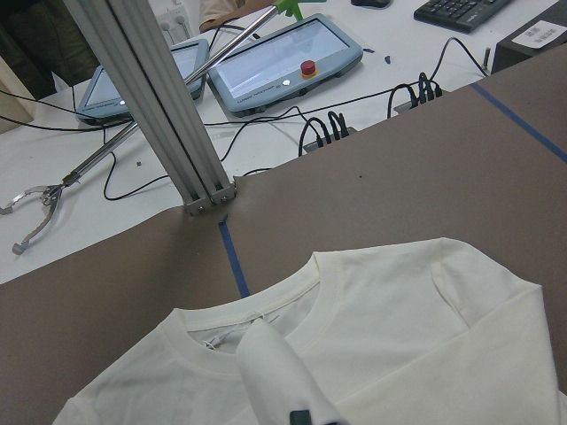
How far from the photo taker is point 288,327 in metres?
0.419

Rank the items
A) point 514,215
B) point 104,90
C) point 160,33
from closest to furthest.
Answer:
point 160,33 → point 514,215 → point 104,90

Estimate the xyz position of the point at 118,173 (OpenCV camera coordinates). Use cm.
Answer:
(-32.5, -8.2, 81.0)

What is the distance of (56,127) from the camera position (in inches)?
38.07

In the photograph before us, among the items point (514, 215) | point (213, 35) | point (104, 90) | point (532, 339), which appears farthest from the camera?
point (213, 35)

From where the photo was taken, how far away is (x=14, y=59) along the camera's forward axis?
3.934ft

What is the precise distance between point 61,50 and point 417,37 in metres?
1.021

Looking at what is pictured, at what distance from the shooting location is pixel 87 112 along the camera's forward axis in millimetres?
912

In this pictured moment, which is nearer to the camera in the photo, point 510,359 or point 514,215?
point 510,359

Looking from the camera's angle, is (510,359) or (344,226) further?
(344,226)

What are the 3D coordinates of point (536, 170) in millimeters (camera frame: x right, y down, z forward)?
(289, -51, 471)

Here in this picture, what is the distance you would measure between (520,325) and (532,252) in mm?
103

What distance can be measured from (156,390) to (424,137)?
437mm

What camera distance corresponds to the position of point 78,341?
46.4 cm

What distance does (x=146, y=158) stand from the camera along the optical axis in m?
0.819

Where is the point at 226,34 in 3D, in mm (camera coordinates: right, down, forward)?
(-147, -462, 1052)

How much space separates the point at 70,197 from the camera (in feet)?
2.605

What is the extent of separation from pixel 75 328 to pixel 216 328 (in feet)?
0.574

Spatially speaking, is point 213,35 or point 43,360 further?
point 213,35

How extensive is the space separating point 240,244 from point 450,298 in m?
0.240

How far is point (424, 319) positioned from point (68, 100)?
3.295 ft

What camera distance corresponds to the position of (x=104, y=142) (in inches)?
34.81

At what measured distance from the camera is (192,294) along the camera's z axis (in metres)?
0.470
